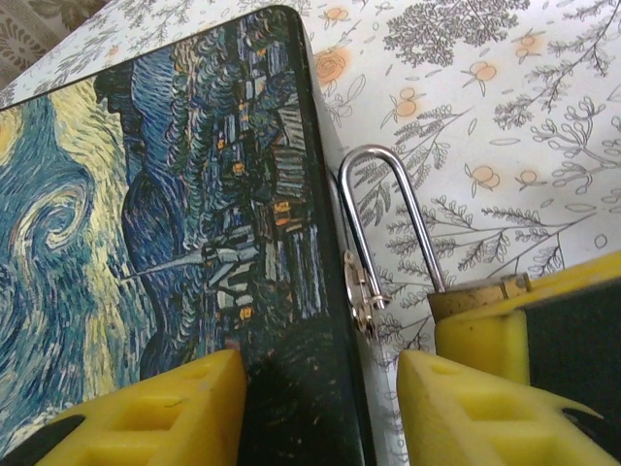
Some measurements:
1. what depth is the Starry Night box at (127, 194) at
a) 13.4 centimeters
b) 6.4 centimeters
a
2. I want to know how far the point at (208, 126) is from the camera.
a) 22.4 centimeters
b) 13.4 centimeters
b
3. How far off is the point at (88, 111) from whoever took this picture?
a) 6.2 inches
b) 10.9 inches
a
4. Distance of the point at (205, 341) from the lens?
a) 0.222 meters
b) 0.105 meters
b
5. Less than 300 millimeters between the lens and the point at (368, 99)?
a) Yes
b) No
a
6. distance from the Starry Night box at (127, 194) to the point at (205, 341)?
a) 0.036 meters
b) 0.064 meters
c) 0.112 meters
b
